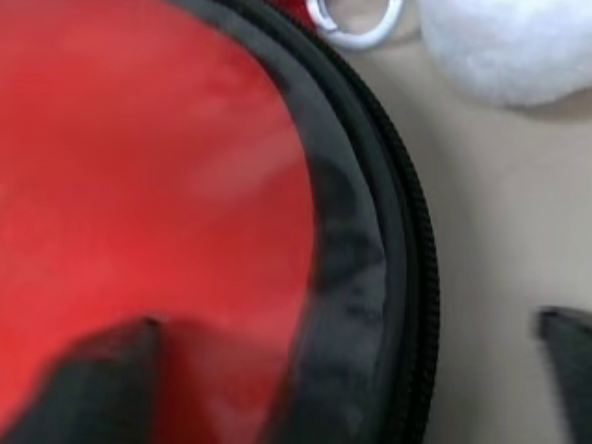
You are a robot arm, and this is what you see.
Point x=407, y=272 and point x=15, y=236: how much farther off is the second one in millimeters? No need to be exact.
24 mm.

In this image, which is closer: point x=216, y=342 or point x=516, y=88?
Point x=216, y=342.

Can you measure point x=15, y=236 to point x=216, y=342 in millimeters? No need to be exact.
45 mm.

